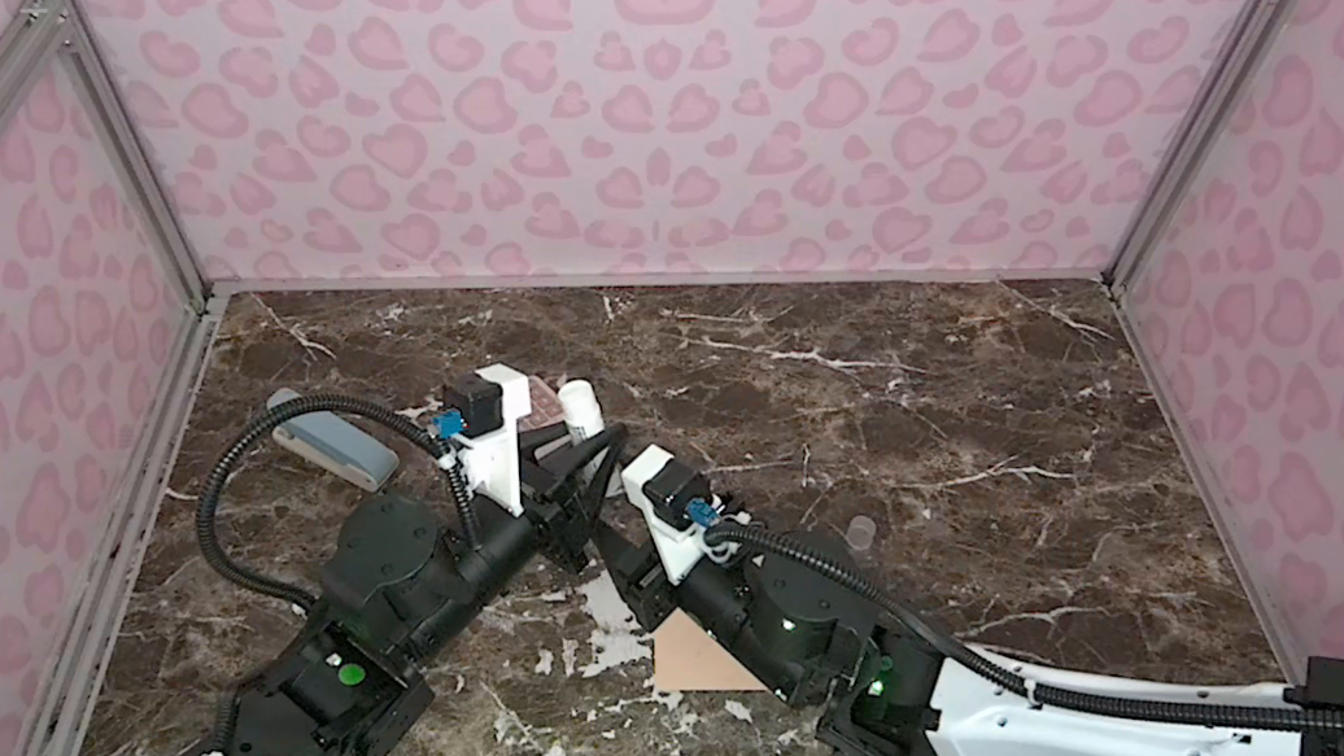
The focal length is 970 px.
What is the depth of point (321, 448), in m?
1.034
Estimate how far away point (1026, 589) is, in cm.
95.8
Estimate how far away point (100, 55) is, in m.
1.007
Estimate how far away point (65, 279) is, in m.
1.015
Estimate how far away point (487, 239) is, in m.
1.226
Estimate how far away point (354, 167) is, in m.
1.138
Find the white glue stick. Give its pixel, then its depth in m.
(583, 414), 0.664 m
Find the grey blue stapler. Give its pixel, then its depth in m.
(336, 442), 1.027 m
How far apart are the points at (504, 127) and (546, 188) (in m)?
0.096
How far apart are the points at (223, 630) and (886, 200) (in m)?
0.878
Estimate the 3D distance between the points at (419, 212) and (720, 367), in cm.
41.3
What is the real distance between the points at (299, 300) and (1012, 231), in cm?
90.5
